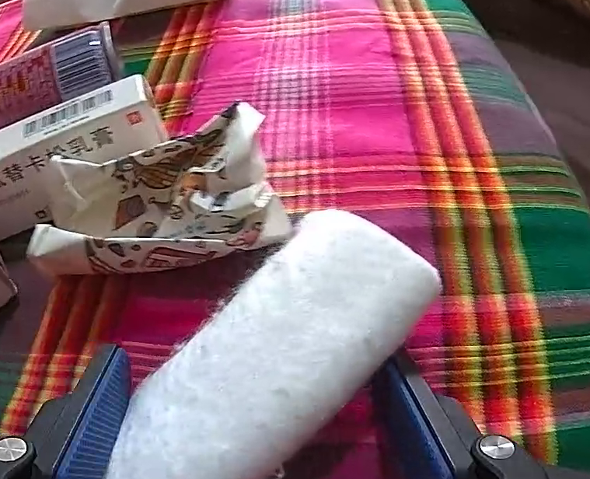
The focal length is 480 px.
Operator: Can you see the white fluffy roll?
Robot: Yep.
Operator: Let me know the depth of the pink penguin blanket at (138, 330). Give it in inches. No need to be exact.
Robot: Not in the image.
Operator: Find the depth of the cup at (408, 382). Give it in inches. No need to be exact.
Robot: Can't see any cup.
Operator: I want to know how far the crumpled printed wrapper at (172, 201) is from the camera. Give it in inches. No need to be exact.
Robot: Approximately 6 inches.
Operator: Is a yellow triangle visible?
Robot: Nope.
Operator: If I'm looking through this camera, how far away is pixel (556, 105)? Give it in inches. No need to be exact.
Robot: Approximately 15 inches.
